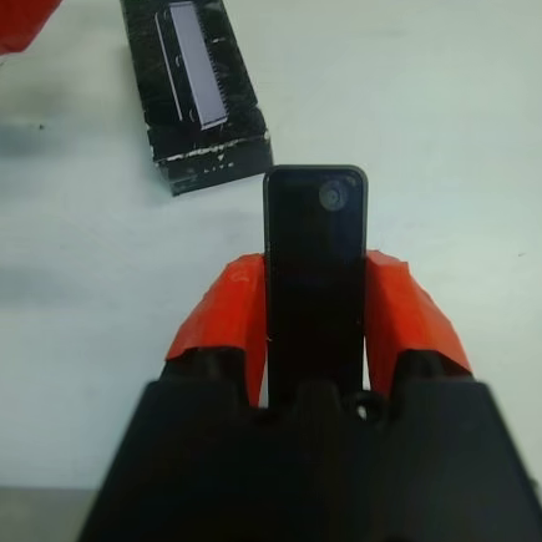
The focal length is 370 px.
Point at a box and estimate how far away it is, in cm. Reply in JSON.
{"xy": [206, 125], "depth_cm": 16.9}
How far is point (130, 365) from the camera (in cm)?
16.1
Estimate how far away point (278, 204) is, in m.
0.110
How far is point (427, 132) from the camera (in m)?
0.199
